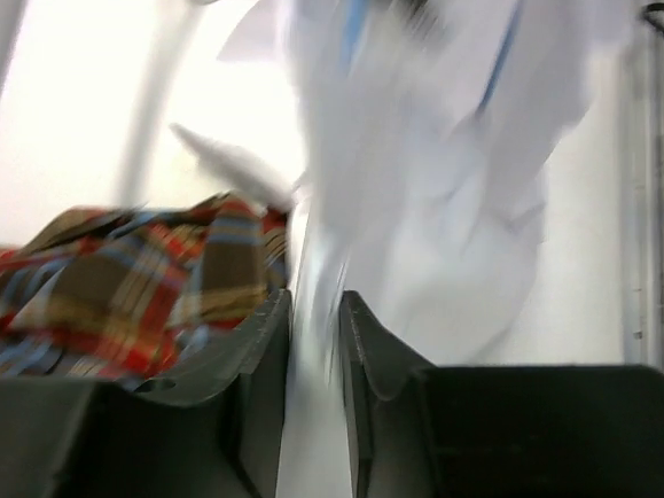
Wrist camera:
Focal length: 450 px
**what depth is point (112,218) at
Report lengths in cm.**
around 39.3 cm

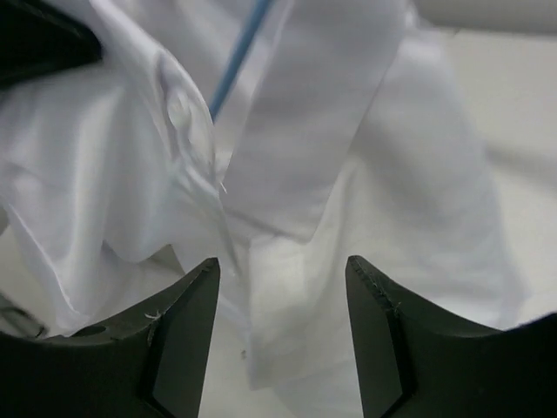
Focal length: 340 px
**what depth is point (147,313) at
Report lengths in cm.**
around 8.5 cm

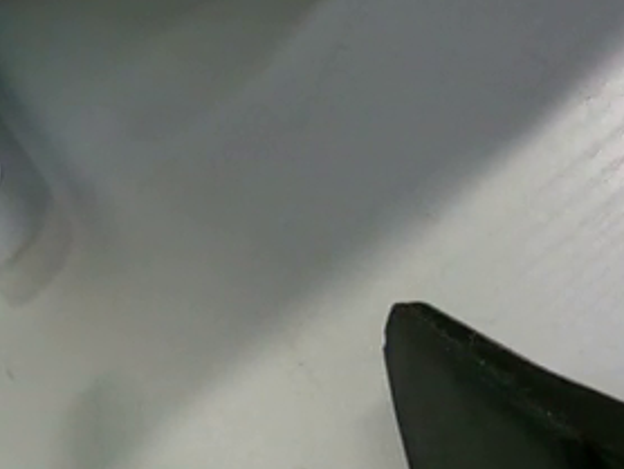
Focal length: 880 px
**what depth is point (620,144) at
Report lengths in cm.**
around 18.8 cm

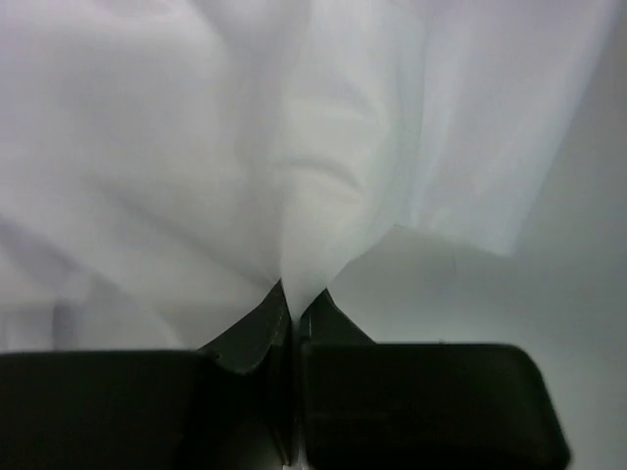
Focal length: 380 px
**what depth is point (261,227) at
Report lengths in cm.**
around 16.7 cm

